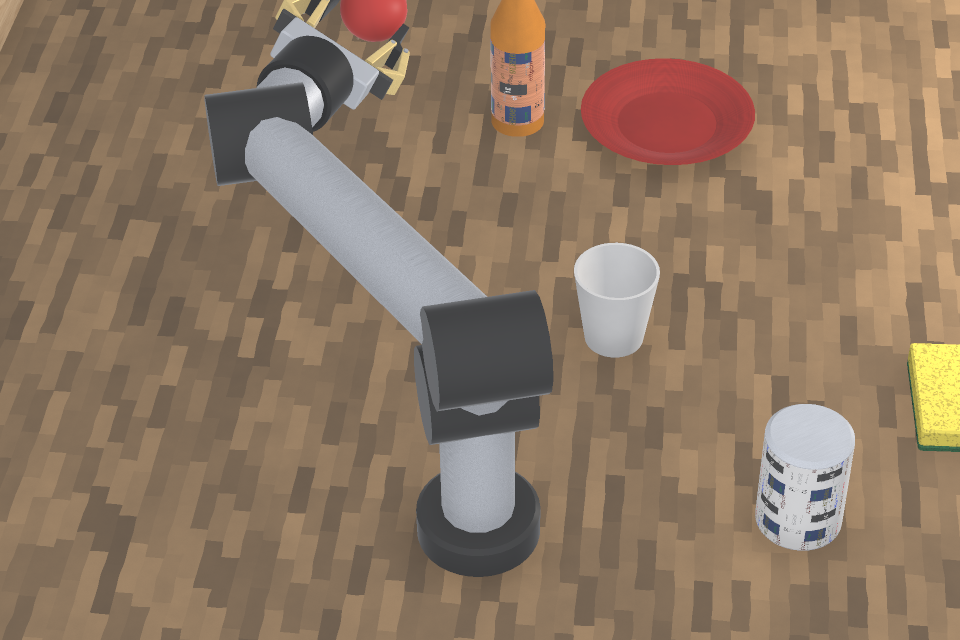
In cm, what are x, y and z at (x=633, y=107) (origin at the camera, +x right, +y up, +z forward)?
(16.3, 22.6, 221.0)

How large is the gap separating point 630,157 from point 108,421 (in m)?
0.60

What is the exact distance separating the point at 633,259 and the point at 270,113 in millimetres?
371

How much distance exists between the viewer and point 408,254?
1631mm

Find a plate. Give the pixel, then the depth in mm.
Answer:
[668,111], 2204 mm

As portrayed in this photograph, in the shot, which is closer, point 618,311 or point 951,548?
point 951,548

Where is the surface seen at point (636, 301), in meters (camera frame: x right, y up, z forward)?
(0.141, 0.017, 1.881)

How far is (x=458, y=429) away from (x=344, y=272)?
432mm

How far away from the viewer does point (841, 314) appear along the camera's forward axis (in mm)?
1979

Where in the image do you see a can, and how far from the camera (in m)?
(804, 476), 1.700 m

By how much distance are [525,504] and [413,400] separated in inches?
7.51

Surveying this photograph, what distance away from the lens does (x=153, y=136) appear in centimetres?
219.0

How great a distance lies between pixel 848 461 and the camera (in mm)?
1708

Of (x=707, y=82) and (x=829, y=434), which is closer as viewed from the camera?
(x=829, y=434)

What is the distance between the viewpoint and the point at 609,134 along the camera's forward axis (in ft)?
7.10

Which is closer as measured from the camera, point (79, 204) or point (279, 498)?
point (279, 498)

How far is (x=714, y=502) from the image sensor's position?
5.932 ft

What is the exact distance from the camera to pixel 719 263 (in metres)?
2.03

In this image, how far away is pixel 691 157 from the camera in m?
2.13
